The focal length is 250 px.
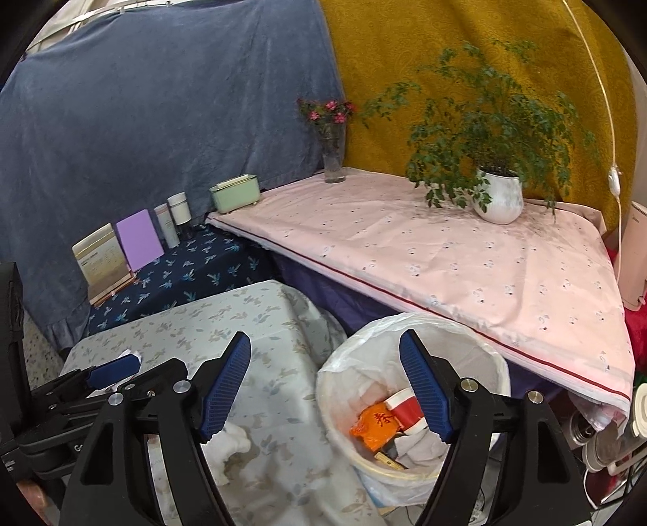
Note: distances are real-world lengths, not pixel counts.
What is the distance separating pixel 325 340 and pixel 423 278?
0.31 meters

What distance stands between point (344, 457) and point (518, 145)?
65.5cm

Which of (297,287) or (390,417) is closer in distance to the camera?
(390,417)

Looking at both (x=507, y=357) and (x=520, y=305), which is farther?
(x=520, y=305)

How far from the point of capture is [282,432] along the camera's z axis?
0.25 meters

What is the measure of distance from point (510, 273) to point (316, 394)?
16.00 inches

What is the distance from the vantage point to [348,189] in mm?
974

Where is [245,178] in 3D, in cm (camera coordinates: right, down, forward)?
(-31.6, -37.2, 91.3)

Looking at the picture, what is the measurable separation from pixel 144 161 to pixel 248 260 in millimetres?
625

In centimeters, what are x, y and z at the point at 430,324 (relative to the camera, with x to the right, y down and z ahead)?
(16.4, 8.2, 36.2)

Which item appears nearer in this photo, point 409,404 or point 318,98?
point 409,404

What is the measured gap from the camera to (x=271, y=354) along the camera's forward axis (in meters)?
0.37

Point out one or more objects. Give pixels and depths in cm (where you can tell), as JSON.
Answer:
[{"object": "orange wrapper", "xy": [373, 424], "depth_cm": 37.7}, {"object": "red cup", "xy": [406, 409], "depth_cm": 38.0}, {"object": "bin", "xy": [369, 364], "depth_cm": 37.1}, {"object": "kettle", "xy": [635, 259]}]

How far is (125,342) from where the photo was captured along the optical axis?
1.394 ft

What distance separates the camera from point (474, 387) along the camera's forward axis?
0.218 feet

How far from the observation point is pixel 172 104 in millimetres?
702

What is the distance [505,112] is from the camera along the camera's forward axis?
400 mm

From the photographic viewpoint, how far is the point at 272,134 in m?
1.04
